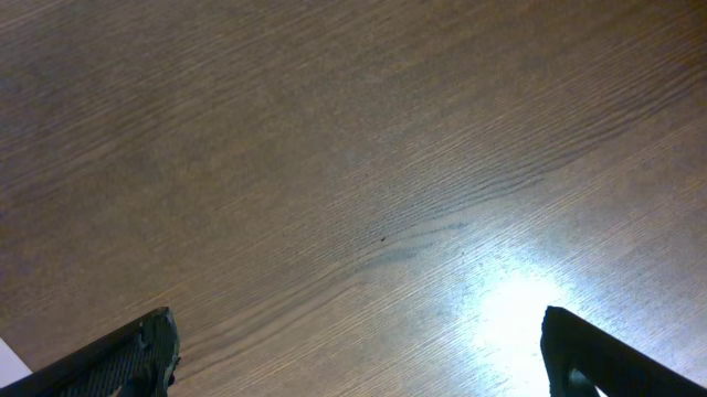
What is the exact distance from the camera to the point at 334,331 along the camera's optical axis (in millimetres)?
281

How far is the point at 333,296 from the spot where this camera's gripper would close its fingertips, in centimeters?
18.9

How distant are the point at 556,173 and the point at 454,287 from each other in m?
0.128

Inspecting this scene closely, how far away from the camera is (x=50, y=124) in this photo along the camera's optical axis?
243mm

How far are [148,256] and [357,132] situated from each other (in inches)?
6.99

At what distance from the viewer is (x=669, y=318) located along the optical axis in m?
0.325

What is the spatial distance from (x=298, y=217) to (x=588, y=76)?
0.874ft

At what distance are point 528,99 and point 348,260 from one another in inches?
7.72

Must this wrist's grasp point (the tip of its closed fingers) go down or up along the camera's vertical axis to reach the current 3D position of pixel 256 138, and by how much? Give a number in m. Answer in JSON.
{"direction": "up", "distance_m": 0.078}

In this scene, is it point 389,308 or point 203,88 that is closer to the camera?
point 203,88

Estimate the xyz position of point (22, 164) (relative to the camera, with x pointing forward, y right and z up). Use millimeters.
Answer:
(242, -223, 22)

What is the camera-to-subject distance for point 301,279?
27.4 centimetres

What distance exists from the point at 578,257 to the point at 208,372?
0.317m

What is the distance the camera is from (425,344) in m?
0.292

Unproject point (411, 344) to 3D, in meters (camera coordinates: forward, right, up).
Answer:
(0.290, 0.050, -0.120)

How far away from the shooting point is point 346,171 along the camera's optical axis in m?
0.274

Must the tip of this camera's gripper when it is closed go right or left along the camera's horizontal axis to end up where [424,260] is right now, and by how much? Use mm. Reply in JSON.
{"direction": "right", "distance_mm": 60}

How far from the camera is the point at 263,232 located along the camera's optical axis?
268 mm

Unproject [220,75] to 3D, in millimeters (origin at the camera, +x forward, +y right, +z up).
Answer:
(256, -93, 87)

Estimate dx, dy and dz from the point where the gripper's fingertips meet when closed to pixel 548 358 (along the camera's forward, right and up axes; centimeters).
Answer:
(-0.7, 4.9, -0.5)

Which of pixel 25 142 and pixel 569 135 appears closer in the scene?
pixel 25 142

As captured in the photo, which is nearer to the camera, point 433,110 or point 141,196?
point 141,196

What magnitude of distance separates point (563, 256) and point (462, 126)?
144 mm

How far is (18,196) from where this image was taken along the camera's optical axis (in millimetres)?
243

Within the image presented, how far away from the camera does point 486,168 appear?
0.290 metres
